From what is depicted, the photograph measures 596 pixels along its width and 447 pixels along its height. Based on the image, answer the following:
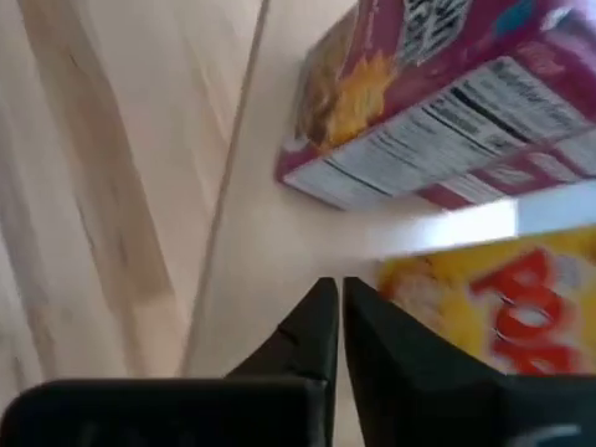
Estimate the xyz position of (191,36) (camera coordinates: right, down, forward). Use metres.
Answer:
(-0.089, -0.157, 0.338)

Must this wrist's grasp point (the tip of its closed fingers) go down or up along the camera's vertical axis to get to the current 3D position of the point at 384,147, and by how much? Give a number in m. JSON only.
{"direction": "up", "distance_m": 0.045}

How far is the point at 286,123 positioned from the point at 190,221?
15.0 cm

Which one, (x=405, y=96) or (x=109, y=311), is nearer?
(x=405, y=96)

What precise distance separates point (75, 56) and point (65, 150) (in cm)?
7.1

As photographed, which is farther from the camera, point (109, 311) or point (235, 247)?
point (109, 311)

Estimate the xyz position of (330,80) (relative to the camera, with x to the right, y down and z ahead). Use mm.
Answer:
(14, -60, 169)

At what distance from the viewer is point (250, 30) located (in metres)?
0.37

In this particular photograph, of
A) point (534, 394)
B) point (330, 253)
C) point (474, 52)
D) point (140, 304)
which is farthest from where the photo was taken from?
point (140, 304)

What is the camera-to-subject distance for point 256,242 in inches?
6.67

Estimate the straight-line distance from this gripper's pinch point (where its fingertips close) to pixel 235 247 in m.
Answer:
0.07

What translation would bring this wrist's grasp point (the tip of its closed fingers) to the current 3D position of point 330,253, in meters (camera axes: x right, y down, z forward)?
(0.002, -0.004, 0.078)

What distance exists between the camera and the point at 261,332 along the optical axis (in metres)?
0.16

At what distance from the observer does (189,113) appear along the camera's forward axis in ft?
1.07

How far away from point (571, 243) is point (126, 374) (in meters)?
0.26

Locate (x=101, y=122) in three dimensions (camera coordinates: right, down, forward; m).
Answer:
(-0.141, -0.072, 0.290)

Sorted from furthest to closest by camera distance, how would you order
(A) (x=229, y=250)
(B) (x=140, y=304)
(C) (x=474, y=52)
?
(B) (x=140, y=304) → (A) (x=229, y=250) → (C) (x=474, y=52)

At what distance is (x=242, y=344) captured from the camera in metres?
0.16

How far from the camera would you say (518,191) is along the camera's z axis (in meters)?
0.19

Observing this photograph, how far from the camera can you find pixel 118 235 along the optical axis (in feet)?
0.92

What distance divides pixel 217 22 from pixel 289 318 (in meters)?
0.34

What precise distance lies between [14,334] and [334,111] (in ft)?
0.76

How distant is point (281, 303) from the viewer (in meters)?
0.17

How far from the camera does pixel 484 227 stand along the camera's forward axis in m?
0.25

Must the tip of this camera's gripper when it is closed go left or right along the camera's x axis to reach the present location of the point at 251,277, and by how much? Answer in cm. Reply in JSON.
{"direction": "left", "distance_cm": 3.2}

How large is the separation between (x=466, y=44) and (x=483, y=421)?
10.1 centimetres

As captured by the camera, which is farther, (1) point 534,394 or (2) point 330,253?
(2) point 330,253
